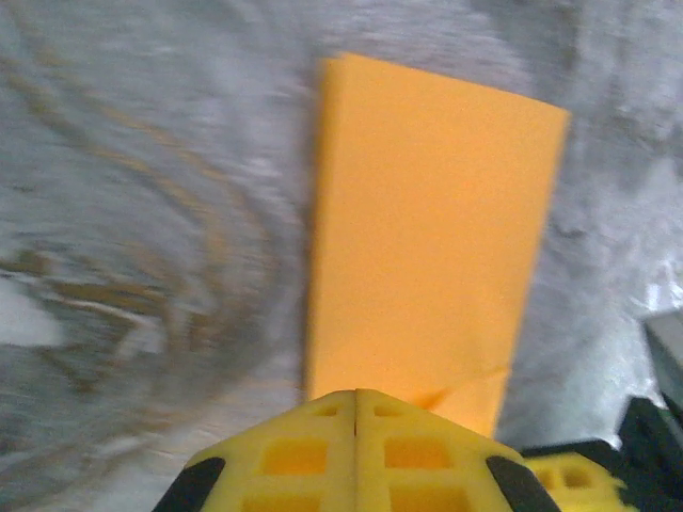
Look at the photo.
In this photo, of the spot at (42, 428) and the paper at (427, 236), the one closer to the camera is the spot at (42, 428).
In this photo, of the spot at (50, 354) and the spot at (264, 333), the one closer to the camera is the spot at (50, 354).
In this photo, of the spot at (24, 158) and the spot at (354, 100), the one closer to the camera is the spot at (24, 158).
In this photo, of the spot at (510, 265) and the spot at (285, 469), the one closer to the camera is the spot at (285, 469).
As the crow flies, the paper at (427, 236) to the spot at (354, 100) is 46mm.
